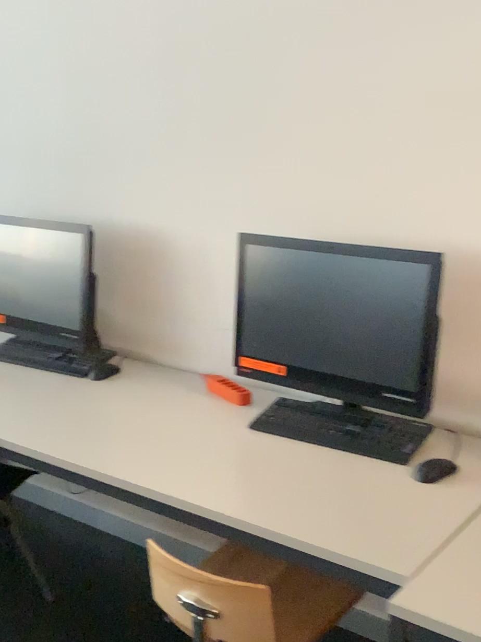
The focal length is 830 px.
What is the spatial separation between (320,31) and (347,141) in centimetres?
28

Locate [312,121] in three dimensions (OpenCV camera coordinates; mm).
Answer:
(189, -522, 2238)

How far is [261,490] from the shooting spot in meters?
1.85

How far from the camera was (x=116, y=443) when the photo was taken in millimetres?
2110

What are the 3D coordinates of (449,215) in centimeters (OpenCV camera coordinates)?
(51, -26, 207)

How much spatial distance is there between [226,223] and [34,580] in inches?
51.8

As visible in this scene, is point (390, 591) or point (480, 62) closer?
point (390, 591)

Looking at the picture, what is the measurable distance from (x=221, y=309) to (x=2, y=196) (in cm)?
106

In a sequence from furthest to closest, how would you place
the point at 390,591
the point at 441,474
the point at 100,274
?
the point at 100,274
the point at 441,474
the point at 390,591

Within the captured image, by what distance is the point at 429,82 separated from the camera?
202 cm

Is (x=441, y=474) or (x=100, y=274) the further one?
(x=100, y=274)

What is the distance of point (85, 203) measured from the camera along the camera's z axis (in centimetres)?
282

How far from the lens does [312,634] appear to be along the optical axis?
1797 mm

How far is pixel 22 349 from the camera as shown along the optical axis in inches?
113

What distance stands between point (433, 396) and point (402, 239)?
1.37 ft

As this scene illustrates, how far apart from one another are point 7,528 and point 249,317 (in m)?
1.24

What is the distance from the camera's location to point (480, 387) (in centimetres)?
212

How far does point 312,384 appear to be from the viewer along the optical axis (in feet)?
7.56

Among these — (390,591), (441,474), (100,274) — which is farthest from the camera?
(100,274)

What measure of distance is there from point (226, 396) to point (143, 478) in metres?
0.55

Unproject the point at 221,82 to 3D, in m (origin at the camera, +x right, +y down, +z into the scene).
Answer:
(-0.05, -0.66, 2.38)

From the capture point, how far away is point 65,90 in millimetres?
2757
